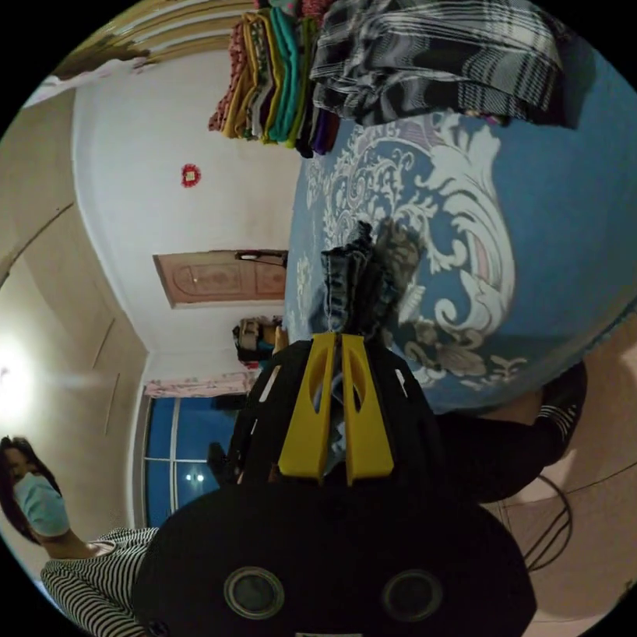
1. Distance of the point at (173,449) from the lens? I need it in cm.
306 centimetres.
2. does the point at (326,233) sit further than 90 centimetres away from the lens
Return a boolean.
False
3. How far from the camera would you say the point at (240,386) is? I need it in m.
3.87 metres.
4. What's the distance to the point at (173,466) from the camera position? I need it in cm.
285 centimetres.
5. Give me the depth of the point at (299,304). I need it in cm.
97 centimetres.
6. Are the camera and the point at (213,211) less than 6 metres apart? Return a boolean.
True
